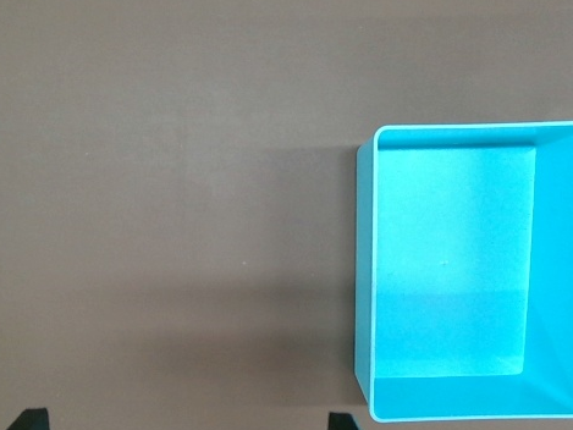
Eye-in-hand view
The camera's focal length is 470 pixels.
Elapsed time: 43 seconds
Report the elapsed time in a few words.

43 seconds

Give the along-axis distance from the fingertip plane to the bin located at (x=364, y=274). (Unit: metres) No need to be exact.

0.38

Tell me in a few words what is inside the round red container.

The container is rectangular and blue, and it's empty.

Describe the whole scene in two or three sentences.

An empty bright blue rectangular container sits at the right side of a plain brownish-grey surface, partly cut off by the edge of the photo. Soft shadows fall on the surface to its left. Two dark gripper tips peek in along the bottom edge.

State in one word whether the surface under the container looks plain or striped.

Plain

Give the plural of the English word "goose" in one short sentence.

The plural of "goose" is "geese".

